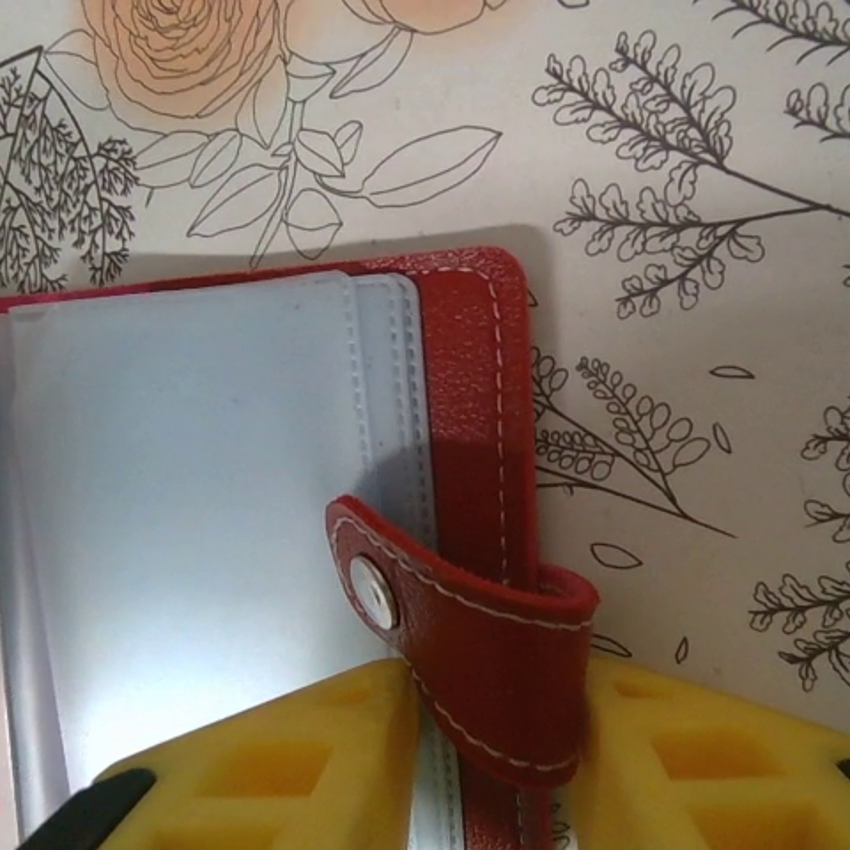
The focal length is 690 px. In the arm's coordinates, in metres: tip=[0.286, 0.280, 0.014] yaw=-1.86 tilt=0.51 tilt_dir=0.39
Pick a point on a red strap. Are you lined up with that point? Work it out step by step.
Red strap: pixel (496, 654)
Going straight down, the gripper lands at: (492, 688)
Error right in the picture ≈ 0.006 m
Error up in the picture ≈ 0.011 m
Picture right, in the arm's axes = (cos(yaw), sin(yaw)) = (cos(-1.86), sin(-1.86)) = (-0.285, -0.958)
Picture up, in the arm's axes = (-sin(yaw), cos(yaw)) = (0.958, -0.285)
Move = error right × picture right + error up × picture up = 0.006 × (-0.285, -0.958) + 0.011 × (0.958, -0.285) = (0.009, -0.009) m
Target = tip + move = (0.286, 0.280) + (0.009, -0.009) = (0.295, 0.271) m
Length of the move = √(0.009² + (-0.009)²) = 0.013 m
Lined up (within 0.02 m)? 0.013 < 0.02, so yes
